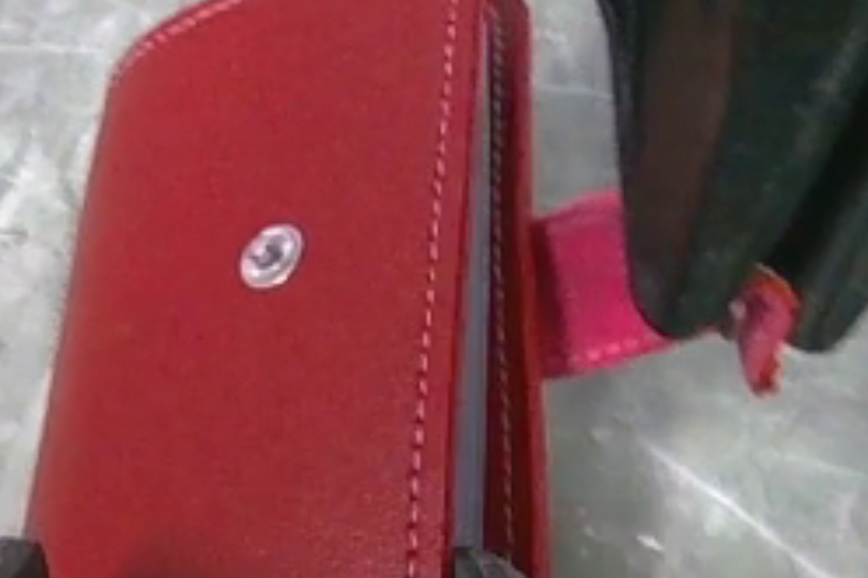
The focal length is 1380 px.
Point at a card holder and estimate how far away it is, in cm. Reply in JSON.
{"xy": [295, 390], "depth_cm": 15.7}
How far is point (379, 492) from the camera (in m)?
0.146
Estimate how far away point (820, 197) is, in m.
0.113
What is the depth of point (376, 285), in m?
0.157
